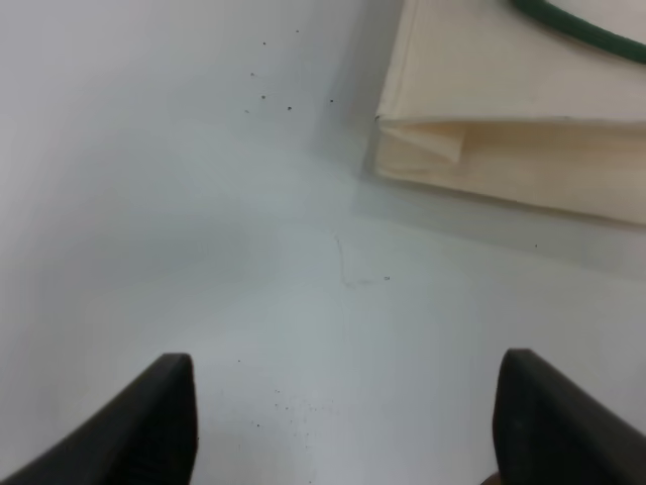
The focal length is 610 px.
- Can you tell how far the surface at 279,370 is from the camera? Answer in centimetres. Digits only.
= 36.3
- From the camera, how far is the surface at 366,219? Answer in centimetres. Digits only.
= 41.7
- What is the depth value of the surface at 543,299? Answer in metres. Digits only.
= 0.390
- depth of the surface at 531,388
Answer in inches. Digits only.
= 4.8
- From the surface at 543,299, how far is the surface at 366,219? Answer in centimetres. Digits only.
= 12.5
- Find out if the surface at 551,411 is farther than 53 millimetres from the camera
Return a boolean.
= true
